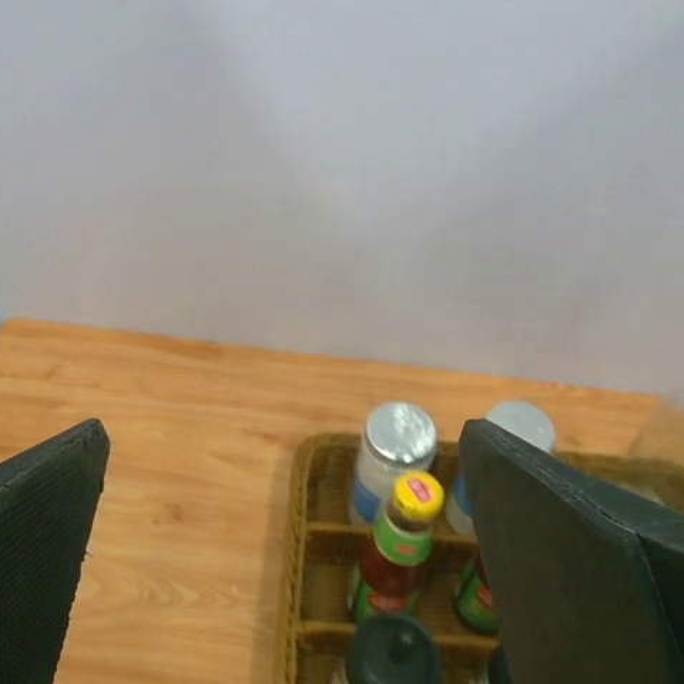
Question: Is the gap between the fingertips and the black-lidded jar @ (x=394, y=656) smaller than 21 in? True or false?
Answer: true

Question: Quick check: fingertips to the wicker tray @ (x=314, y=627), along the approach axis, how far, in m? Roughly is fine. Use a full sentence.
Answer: Moving straight along its axis, the tool tip reaches the level of the wicker tray @ (x=314, y=627) after 0.06 m.

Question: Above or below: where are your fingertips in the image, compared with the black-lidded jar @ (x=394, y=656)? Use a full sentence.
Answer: The fingertips appear above the black-lidded jar @ (x=394, y=656) in the image.

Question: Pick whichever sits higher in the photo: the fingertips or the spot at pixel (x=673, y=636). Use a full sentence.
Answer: In the photo, the fingertips appear higher than the spot at pixel (x=673, y=636).

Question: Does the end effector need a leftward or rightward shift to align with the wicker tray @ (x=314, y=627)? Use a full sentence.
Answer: In this image, the wicker tray @ (x=314, y=627) sits on the gripper's right.

